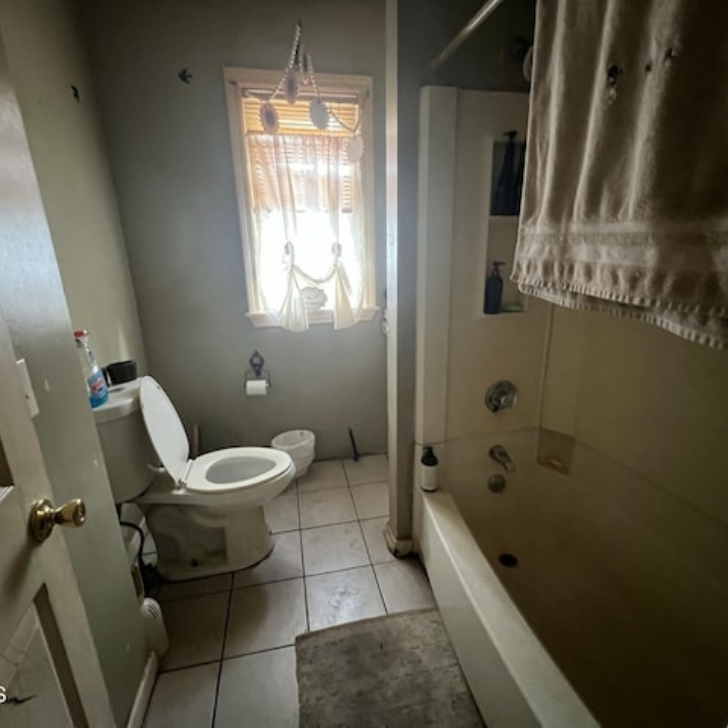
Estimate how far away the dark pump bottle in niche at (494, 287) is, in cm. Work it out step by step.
Edge pixels: (496, 261), (492, 314)
Actual size ~ 20.3 cm
Size in pixels = sqrt((496 - 492)**2 + (314 - 261)**2) = 53 px
Focal length ~ 370 px
Distance from the camera = focal length * actual size / size in pixels = 370 * 20.3 / 53 = 141.7 cm
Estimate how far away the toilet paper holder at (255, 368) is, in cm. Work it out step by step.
Edge pixels: (254, 349), (269, 386)
Actual size ~ 24.2 cm
Size in pixels = sqrt((269 - 254)**2 + (386 - 349)**2) = 40 px
Distance from the camera = focal length * actual size / size in pixels = 370 * 24.2 / 40 = 223.8 cm
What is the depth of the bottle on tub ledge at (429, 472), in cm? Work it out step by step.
Edge pixels: (429, 445), (429, 493)
Actual size ~ 18.9 cm
Size in pixels = 493 - 445 = 48 px
Distance from the camera = focal length * actual size / size in pixels = 370 * 18.9 / 48 = 145.7 cm
